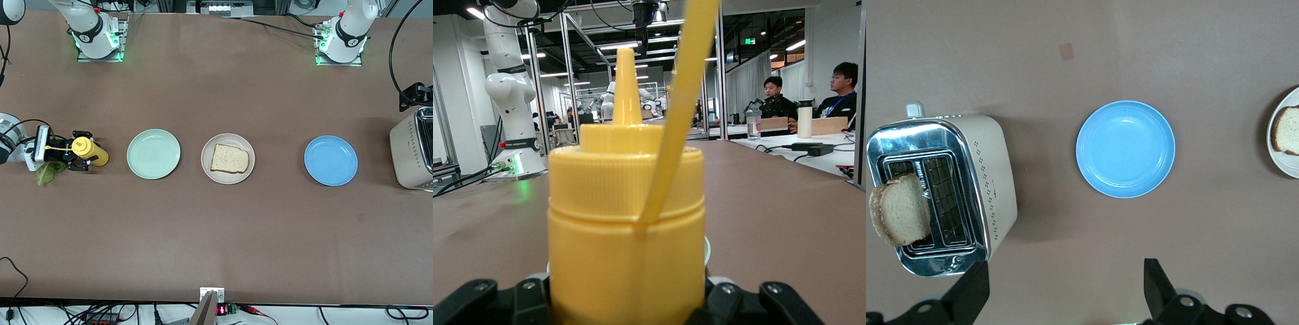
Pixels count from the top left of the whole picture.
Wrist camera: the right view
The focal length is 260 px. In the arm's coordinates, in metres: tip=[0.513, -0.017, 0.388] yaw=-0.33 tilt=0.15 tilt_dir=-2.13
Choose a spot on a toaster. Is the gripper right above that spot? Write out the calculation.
Toaster: pixel (967, 182)
Spot straight below the gripper: (1086, 152)
Offset right in the image ~ -0.169 m
Offset up in the image ~ -0.013 m
Image right, in the arm's axes = (cos(yaw), sin(yaw)) = (cos(-0.33), sin(-0.33)) = (0.946, -0.324)
Image up, in the arm's axes = (-sin(yaw), cos(yaw)) = (0.324, 0.946)
Move = offset right * image right + offset up * image up = -0.169 * (0.946, -0.324) + (-0.013) * (0.324, 0.946) = (-0.164, 0.042) m
Target = tip + move = (0.513, -0.017) + (-0.164, 0.042) = (0.349, 0.025) m
Length of the move = sqrt((-0.164)**2 + 0.042**2) = 0.169 m
Lined up (within 0.02 m)? 0.169 >= 0.02, so no
